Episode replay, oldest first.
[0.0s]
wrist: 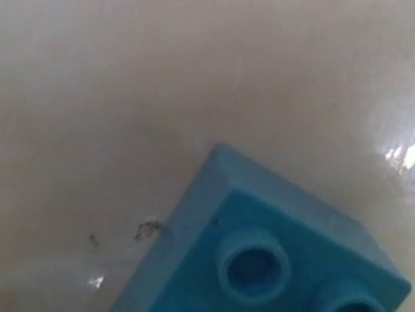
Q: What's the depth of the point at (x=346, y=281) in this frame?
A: 7.8 cm
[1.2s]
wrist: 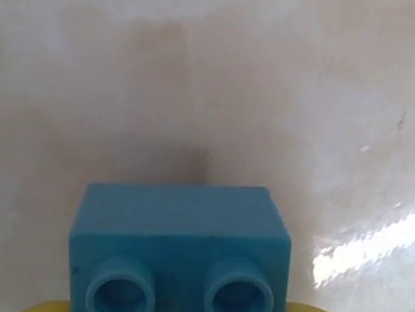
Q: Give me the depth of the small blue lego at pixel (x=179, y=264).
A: 7.8 cm
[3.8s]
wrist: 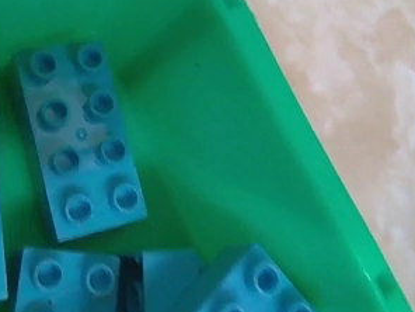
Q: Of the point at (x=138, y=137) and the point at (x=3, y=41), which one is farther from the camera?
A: The point at (x=138, y=137)
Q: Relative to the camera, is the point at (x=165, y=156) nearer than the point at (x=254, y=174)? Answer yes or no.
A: No
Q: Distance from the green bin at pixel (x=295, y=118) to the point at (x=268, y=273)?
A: 4.7 cm
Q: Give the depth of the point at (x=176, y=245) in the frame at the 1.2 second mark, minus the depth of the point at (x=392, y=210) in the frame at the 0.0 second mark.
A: -2.1 cm
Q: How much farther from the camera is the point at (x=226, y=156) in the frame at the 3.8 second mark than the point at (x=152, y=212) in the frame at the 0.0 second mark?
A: 7.8 cm
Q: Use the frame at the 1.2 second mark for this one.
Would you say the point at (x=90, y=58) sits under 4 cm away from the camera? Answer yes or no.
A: No
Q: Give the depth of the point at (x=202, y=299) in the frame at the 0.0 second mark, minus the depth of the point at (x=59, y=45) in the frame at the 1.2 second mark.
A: -2.4 cm
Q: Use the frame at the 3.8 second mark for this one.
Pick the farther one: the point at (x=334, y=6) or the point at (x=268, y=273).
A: The point at (x=334, y=6)
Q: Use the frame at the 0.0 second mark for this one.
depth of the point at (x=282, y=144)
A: 9.3 cm
